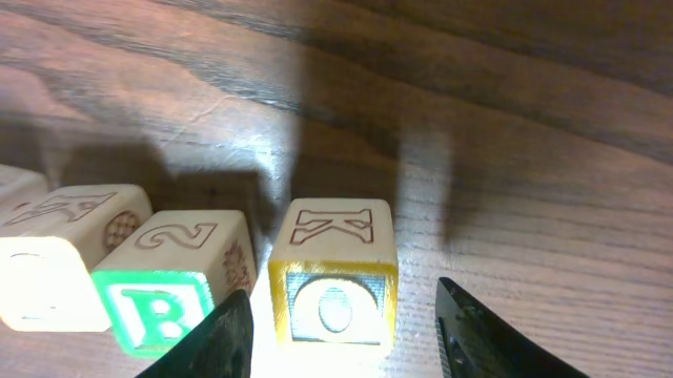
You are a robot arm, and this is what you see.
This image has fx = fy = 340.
**Question:** Is the tool tip left of the wooden block seen at (61, 232)? Write 1 for yes and 0 for no.
**Answer:** 0

**Question:** What is the distance that the fingertips are from the cube seen at (332, 261)?
**Answer:** 2.7cm

